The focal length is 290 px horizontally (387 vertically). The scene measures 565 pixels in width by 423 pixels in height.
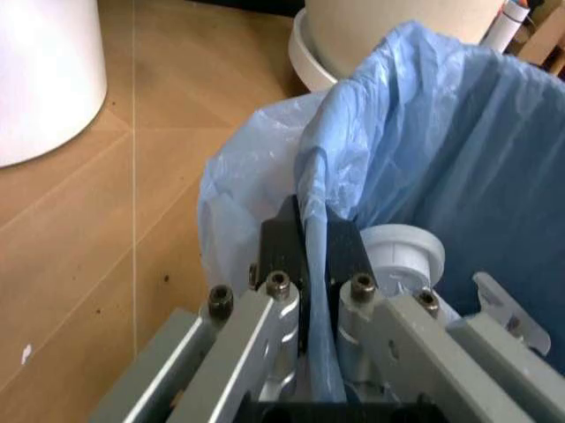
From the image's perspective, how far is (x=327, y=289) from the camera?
0.303 feet

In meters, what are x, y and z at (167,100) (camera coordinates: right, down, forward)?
(-0.242, -0.179, 0.603)

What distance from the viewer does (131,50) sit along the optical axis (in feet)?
2.142

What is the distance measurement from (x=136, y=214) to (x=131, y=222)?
1.3 cm

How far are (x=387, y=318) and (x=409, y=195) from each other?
5.69 inches

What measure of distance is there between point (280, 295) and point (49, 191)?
49.3 cm

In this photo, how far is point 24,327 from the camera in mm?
337

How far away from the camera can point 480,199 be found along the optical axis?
19.5 centimetres

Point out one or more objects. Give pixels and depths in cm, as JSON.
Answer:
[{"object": "white round lid", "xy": [401, 256], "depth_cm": 20.1}, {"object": "light-blue bag liner", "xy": [424, 150], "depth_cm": 17.1}]

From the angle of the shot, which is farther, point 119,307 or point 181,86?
point 181,86

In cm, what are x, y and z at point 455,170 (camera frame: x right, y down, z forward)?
(11.7, -2.1, 18.9)

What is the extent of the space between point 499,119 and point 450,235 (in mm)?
72

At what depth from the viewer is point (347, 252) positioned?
9.8 cm

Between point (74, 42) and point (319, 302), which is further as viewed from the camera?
point (74, 42)

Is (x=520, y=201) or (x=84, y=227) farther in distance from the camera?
(x=84, y=227)

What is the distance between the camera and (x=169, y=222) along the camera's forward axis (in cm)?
46.0

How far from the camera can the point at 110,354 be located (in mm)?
347

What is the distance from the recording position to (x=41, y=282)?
1.198 feet
